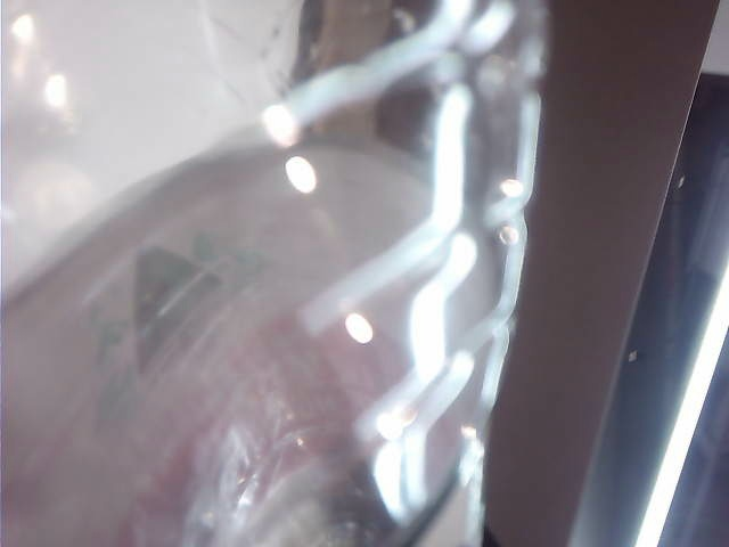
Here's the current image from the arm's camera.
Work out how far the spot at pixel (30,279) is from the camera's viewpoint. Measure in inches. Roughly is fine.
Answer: It's 12 inches away.
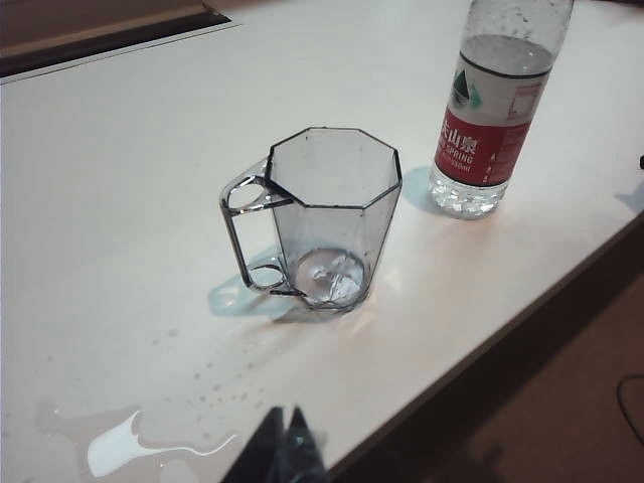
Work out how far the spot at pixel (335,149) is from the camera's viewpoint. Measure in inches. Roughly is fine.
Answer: It's 11 inches away.
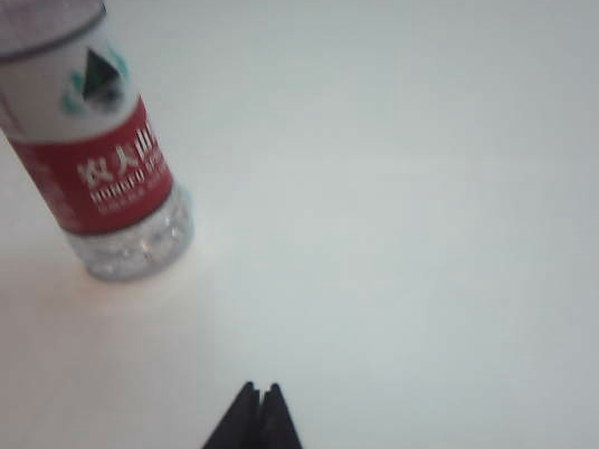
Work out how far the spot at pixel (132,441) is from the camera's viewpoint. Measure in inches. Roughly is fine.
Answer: It's 8 inches away.
